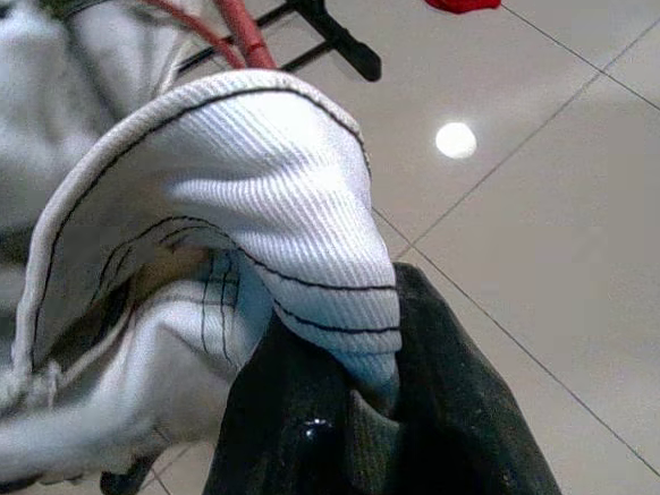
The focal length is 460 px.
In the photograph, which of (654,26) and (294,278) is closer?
(294,278)

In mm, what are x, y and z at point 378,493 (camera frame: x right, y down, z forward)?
(6, 33, 61)

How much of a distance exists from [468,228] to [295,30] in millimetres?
575

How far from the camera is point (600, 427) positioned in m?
0.725

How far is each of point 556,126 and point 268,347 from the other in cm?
98.2

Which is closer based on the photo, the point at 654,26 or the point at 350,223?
the point at 350,223

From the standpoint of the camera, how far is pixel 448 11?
39.23 inches

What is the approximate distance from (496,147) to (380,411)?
0.912 m

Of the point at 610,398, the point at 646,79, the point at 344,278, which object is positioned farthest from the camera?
the point at 646,79

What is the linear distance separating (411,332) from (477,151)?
89.3 centimetres

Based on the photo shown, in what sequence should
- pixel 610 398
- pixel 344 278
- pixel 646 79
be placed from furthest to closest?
pixel 646 79
pixel 610 398
pixel 344 278

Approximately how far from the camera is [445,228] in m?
0.847

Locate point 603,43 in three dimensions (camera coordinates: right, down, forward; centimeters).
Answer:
(56.6, -42.3, 95.4)

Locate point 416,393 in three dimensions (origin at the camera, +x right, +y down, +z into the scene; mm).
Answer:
(11, 19, 61)

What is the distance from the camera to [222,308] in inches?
4.28

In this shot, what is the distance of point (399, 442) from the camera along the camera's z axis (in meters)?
0.061

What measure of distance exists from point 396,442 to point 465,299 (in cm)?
77.7

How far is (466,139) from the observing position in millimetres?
899

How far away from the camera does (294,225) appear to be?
2.45 inches

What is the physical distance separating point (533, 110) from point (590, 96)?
117mm

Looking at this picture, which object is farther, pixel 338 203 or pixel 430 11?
pixel 430 11

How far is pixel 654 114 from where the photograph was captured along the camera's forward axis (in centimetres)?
89.9

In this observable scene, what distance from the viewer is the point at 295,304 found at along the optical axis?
0.061 meters
